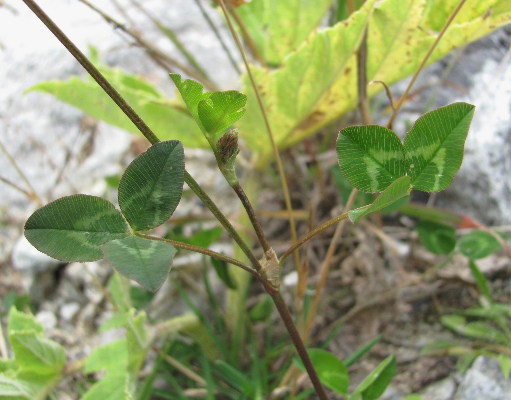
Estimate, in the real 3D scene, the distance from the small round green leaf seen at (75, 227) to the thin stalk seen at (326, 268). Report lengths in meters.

Approximately 0.083 m.

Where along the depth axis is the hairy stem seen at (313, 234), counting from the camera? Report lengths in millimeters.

Maybe 120 mm.

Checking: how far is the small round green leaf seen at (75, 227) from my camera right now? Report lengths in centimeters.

Around 11.5 cm.

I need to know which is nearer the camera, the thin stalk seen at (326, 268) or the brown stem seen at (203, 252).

That's the brown stem.

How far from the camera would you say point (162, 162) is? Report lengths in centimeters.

That's 11.3 cm.

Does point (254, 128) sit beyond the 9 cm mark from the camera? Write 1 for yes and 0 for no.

1

